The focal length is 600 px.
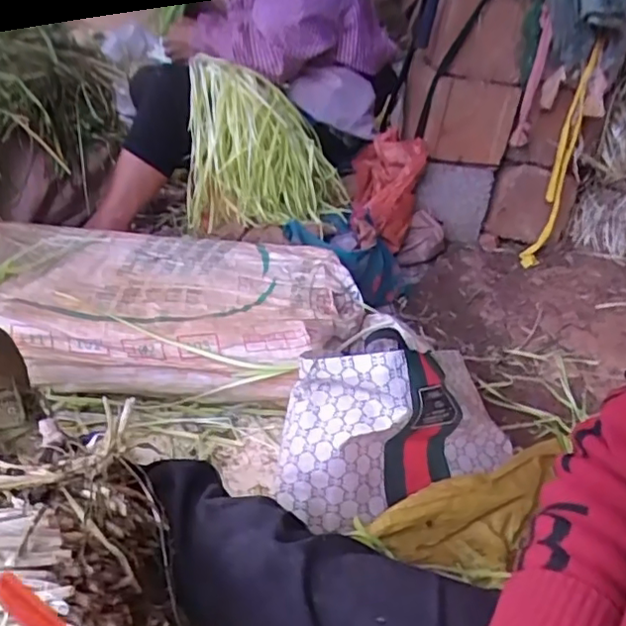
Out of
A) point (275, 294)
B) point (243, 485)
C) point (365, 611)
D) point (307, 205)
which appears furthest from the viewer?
point (307, 205)

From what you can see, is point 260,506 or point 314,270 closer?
point 260,506

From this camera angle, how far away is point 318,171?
4.168 feet

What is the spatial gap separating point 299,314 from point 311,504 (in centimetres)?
32.0

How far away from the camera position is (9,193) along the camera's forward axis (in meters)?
1.293

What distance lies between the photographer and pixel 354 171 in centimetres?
140.3

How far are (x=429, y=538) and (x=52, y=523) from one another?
480 millimetres

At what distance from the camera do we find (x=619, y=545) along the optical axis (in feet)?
1.001

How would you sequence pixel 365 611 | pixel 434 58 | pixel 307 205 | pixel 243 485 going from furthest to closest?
pixel 434 58, pixel 307 205, pixel 243 485, pixel 365 611

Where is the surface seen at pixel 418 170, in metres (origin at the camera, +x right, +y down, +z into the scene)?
(0.233, -0.314, 1.337)

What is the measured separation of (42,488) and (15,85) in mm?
1116

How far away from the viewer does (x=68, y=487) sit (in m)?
0.494

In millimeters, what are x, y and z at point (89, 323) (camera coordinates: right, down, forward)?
(-333, 16, 901)

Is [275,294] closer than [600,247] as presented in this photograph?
Yes

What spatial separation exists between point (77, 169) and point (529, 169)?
41.90 inches

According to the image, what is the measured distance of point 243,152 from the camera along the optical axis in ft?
3.996

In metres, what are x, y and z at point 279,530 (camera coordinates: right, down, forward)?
(-0.027, 0.178, 0.496)

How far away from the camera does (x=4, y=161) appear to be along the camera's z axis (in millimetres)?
1265

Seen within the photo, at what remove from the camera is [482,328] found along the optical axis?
123.0cm

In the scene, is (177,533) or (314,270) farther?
(314,270)

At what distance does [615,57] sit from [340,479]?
1.102 m

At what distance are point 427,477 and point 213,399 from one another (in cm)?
33.3

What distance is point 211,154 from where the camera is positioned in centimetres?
127.9
